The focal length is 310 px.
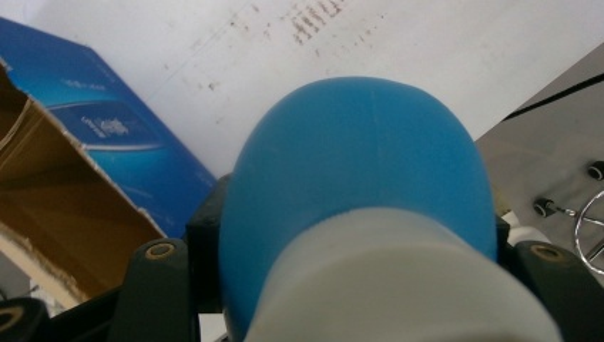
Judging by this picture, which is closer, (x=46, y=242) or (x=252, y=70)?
(x=46, y=242)

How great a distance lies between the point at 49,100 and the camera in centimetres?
22.7

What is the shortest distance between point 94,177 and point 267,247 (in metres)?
0.365

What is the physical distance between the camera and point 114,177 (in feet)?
0.749

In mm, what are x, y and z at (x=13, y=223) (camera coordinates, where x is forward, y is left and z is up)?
(247, 232, -41)

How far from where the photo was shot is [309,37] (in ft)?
1.176

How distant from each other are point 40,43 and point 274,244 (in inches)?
13.24

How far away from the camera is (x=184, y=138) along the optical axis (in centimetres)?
38.3

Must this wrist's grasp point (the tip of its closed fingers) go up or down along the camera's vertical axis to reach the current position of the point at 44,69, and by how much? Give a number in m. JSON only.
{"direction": "up", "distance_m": 0.092}

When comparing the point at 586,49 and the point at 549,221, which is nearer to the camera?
the point at 586,49

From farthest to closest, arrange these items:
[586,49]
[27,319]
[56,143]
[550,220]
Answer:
[550,220] → [586,49] → [56,143] → [27,319]

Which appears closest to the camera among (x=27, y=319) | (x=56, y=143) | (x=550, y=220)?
(x=27, y=319)

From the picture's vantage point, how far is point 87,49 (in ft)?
1.164

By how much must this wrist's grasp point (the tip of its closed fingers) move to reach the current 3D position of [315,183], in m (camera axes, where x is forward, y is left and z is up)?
(-0.034, 0.006, 0.005)

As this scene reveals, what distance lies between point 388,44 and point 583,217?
1.065 m

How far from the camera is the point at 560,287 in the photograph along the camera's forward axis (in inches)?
2.65

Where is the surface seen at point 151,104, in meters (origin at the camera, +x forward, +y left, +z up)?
(0.376, 0.183, 0.082)

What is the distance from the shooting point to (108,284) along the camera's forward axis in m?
0.276

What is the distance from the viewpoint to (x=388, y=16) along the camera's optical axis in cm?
35.3

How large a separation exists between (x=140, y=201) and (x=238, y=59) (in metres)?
0.208

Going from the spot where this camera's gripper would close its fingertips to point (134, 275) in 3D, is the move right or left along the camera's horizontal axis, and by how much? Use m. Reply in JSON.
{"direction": "left", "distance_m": 0.049}

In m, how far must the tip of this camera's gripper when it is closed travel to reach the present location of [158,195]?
0.197

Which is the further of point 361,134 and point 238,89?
point 238,89

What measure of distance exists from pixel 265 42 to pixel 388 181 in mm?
326

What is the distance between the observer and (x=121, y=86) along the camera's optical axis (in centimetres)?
35.6

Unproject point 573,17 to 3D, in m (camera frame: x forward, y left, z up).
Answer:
(0.352, -0.310, 0.176)

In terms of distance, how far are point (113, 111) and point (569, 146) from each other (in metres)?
1.222
